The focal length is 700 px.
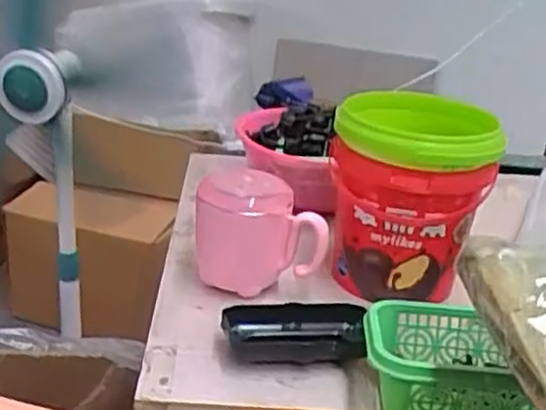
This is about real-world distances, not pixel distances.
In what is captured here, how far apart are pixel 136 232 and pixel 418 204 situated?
1122 mm

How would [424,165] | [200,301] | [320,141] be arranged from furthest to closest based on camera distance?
[320,141]
[200,301]
[424,165]

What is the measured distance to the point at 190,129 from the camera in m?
1.772

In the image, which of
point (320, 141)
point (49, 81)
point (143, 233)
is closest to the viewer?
point (320, 141)

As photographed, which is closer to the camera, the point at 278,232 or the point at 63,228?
the point at 278,232

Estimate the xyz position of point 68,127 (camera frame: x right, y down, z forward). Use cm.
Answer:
(-32.4, -12.3, 110.2)

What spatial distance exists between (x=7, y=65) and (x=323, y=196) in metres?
0.562

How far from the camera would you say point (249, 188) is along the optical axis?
56.0 centimetres

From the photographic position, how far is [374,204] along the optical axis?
0.560m

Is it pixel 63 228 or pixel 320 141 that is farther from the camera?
pixel 63 228

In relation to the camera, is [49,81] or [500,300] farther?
[49,81]

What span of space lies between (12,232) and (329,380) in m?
1.408

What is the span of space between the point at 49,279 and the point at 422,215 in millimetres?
1367

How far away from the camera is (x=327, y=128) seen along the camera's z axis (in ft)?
2.448

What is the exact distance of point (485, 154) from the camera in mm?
537

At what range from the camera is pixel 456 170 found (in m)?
0.539

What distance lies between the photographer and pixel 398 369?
16.58 inches

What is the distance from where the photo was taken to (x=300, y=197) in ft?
2.375

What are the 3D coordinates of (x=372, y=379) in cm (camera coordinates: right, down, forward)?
(7.1, 12.4, 50.3)

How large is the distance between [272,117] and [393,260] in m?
0.310

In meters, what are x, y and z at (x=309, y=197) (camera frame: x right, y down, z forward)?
(0.037, -0.007, 0.718)

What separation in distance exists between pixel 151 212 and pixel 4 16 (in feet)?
1.802

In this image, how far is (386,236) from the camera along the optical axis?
570 millimetres
